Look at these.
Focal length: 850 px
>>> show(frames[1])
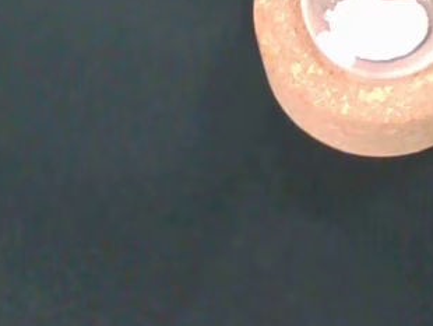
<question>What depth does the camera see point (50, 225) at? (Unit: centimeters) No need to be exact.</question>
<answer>28</answer>
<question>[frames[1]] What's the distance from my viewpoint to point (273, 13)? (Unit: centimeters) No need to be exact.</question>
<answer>26</answer>
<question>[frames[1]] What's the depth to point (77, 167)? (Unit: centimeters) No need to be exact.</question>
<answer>29</answer>
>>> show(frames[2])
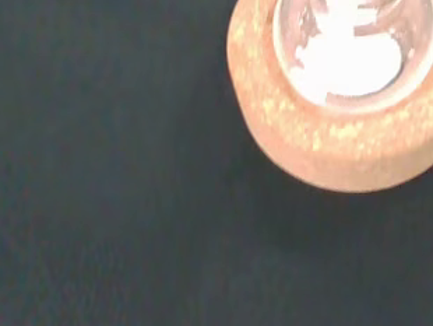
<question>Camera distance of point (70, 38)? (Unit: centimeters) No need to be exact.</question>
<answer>31</answer>
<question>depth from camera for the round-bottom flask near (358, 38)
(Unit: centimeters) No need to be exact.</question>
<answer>24</answer>
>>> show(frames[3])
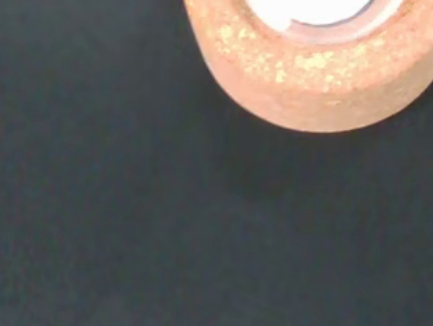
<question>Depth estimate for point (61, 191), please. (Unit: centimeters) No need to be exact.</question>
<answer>25</answer>
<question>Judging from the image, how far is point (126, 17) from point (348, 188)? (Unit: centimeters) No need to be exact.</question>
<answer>9</answer>
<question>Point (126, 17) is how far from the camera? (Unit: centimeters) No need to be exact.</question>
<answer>26</answer>
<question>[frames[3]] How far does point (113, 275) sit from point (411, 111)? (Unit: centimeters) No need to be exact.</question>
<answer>10</answer>
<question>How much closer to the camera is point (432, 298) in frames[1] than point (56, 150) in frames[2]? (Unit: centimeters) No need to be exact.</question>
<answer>4</answer>
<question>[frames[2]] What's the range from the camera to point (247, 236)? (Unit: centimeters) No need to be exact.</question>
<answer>27</answer>
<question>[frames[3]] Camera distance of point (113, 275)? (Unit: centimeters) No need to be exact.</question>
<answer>24</answer>
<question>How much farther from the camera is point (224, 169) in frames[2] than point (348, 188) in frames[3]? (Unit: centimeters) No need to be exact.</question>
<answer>4</answer>
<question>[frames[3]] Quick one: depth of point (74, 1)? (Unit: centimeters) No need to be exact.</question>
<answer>27</answer>
